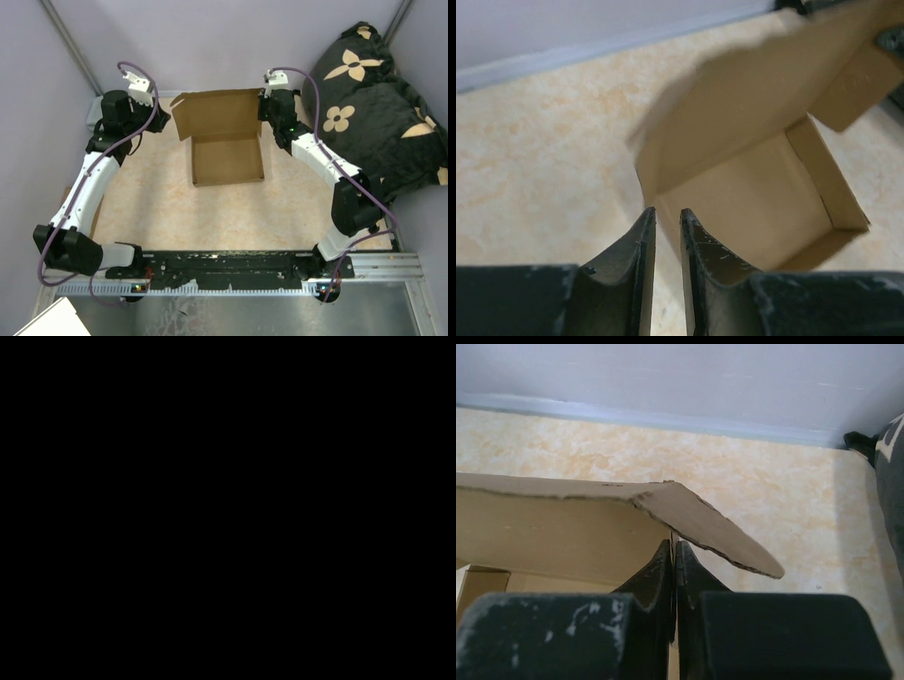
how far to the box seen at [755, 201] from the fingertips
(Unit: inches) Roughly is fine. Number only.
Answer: 13
